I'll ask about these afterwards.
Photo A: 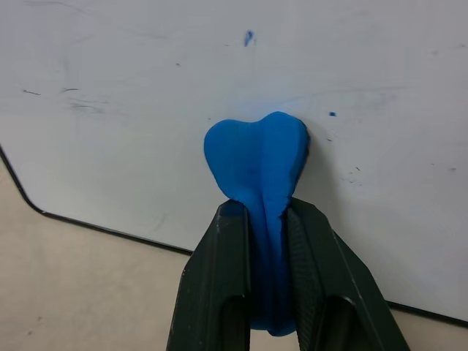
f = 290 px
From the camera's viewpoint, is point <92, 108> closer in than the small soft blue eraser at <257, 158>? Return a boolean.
False
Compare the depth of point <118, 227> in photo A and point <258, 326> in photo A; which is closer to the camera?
Point <258, 326> in photo A
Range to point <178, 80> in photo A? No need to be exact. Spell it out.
Four inches
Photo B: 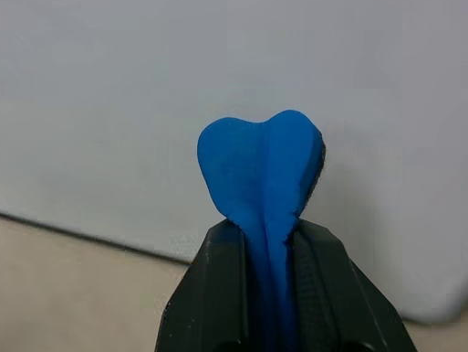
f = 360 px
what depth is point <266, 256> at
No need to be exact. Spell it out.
Three inches
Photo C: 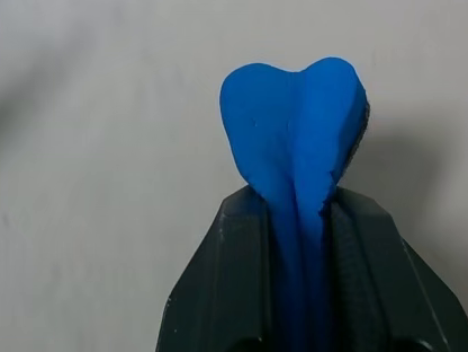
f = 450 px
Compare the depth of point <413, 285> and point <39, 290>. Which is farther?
Point <39, 290>
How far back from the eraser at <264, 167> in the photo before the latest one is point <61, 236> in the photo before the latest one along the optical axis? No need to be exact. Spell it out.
Four inches
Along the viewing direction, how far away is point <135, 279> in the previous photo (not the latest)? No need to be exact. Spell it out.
Seven inches
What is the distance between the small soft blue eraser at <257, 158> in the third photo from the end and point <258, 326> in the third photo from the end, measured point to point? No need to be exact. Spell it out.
Two inches
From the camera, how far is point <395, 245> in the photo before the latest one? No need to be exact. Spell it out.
Six inches
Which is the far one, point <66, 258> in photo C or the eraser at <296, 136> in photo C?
Point <66, 258> in photo C
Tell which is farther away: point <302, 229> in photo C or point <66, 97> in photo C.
Point <66, 97> in photo C
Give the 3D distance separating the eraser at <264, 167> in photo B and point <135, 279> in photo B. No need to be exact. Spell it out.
Four inches
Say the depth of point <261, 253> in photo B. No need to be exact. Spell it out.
Three inches
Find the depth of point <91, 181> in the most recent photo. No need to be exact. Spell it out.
Six inches
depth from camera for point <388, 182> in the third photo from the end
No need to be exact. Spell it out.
Four inches
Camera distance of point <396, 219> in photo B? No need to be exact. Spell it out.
Six inches
